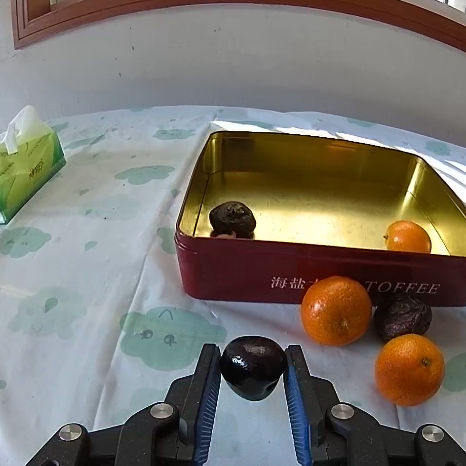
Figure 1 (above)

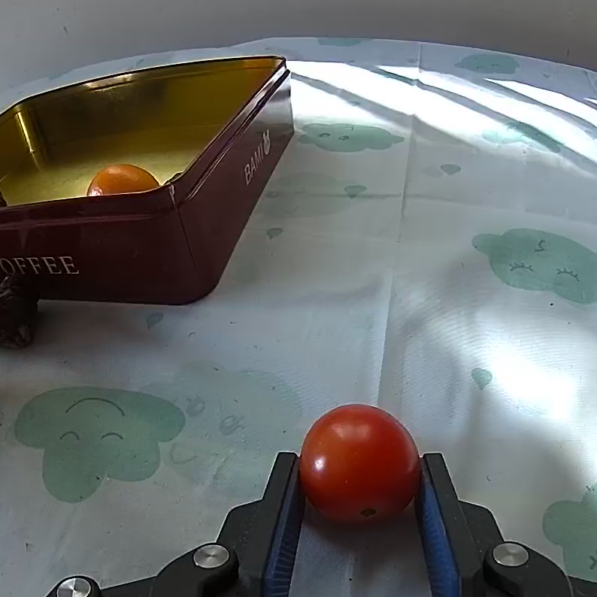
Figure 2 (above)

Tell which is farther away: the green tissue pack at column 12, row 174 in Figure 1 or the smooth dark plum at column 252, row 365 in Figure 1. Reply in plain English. The green tissue pack, I'd say.
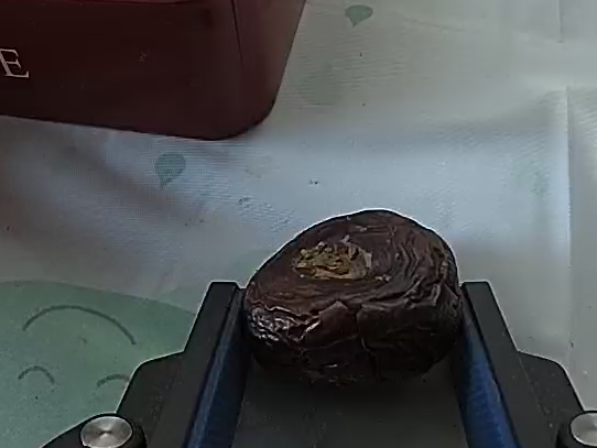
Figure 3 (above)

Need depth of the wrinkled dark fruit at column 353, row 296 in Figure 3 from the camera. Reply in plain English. The camera is 10.4cm from the wrinkled dark fruit at column 353, row 296 in Figure 3.
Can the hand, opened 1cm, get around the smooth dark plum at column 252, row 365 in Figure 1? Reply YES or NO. NO
